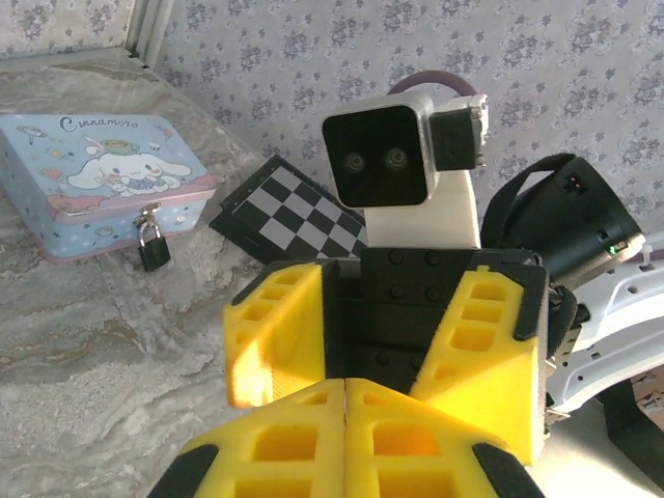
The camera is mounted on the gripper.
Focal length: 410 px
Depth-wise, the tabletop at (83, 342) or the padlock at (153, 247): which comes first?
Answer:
The tabletop sits closer.
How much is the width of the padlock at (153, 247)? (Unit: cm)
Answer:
roughly 2.6 cm
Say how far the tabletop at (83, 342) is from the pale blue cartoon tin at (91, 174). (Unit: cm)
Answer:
15.7 cm or so.
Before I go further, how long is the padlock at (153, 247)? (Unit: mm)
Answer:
That's around 58 mm.
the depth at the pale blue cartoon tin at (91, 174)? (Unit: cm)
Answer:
That's 38.5 cm.
